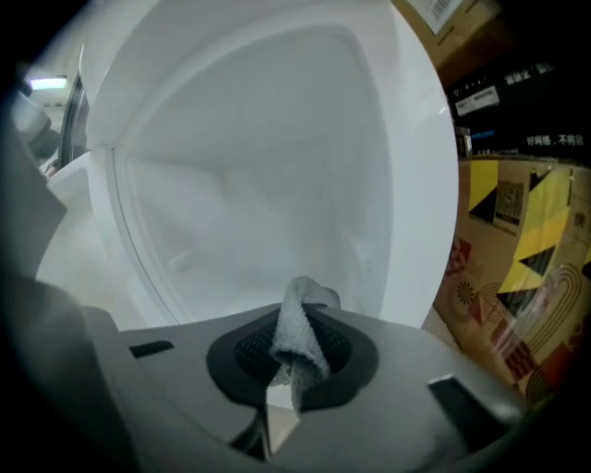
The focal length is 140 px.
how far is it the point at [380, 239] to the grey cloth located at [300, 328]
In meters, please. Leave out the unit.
0.212

